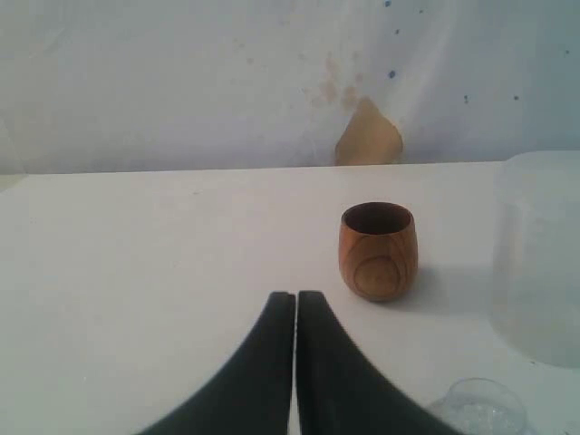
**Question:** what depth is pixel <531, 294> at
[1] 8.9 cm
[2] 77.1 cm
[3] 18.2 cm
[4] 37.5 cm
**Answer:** 4

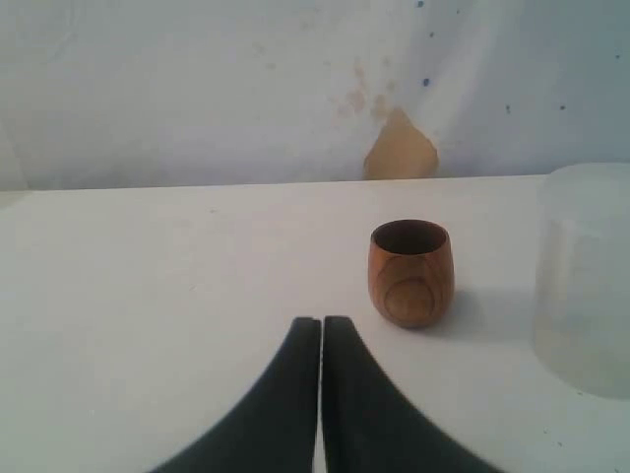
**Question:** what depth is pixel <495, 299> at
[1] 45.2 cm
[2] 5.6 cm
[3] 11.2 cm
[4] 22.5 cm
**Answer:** 1

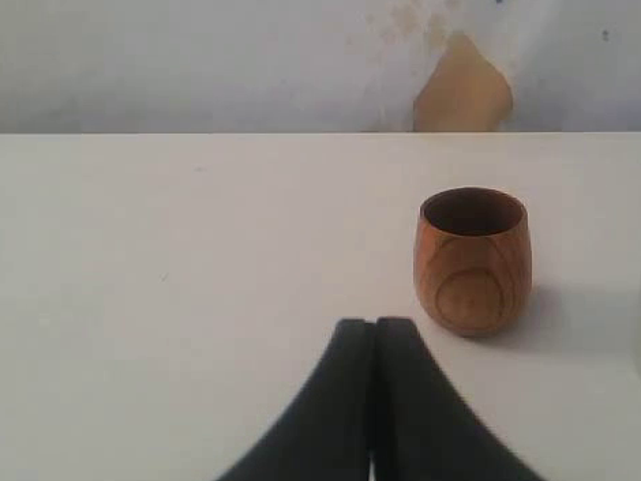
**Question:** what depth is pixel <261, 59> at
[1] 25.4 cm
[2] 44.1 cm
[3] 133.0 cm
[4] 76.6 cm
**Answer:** 4

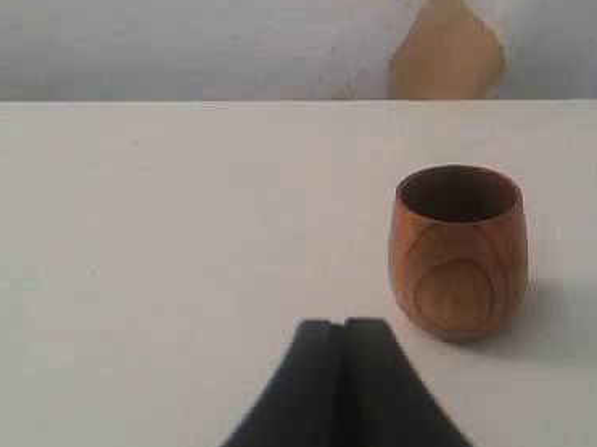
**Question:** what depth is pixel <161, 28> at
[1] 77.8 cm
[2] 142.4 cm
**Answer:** 1

